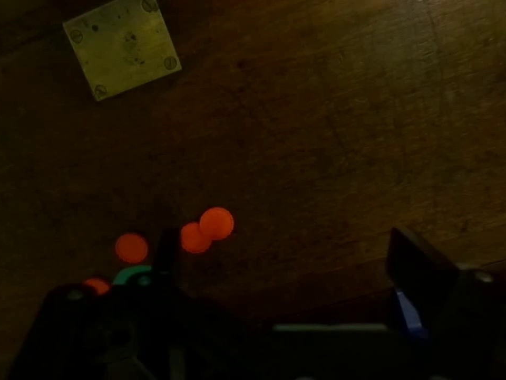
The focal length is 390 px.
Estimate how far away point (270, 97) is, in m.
0.32
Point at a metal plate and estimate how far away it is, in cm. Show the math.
Location: (123, 50)
Endpoints: (78, 61), (167, 27)
Span in the image = sqrt((167 - 78)^2 + (61 - 27)^2) = 95 px
Actual span ≈ 7.8 cm
Depth = focal length * actual span / span in the image = 390 * 7.8 / 95 = 32.0 cm
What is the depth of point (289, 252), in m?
0.37
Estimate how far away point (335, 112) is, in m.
0.32
